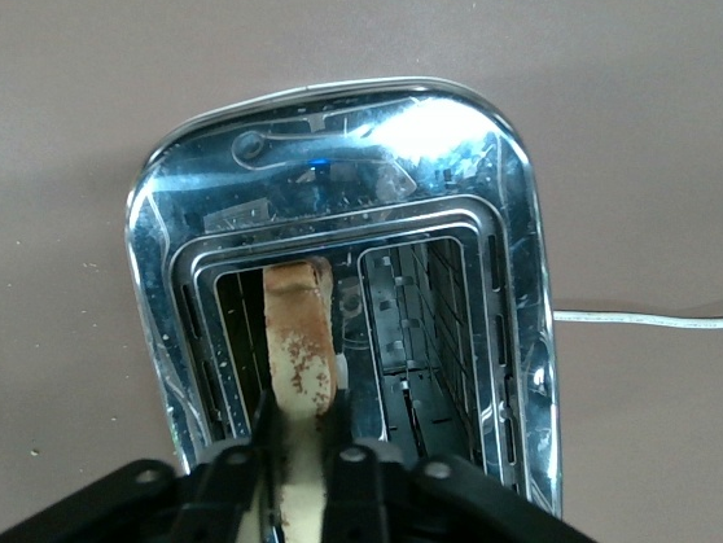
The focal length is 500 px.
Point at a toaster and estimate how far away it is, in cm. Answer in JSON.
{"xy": [398, 180], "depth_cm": 16.8}
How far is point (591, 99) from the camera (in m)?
0.340
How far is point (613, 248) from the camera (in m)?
0.366
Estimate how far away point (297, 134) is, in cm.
16.7
